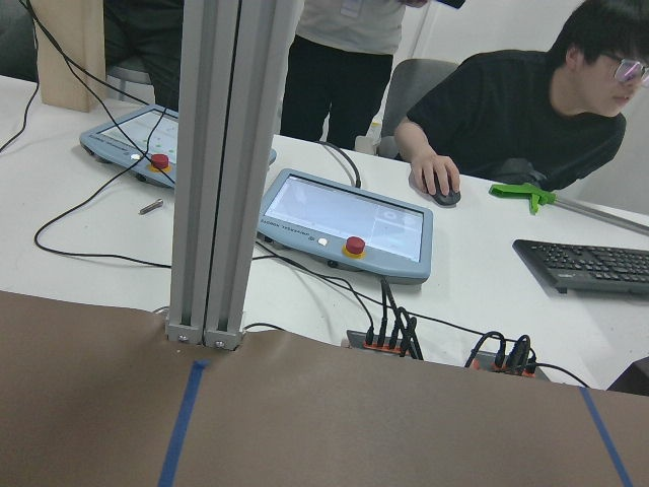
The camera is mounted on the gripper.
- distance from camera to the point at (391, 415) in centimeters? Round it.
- Approx. 43 centimeters.
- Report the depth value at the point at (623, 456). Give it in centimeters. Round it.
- Approx. 45 centimeters.
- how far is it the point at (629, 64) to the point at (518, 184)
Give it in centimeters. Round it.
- Approx. 33 centimeters.
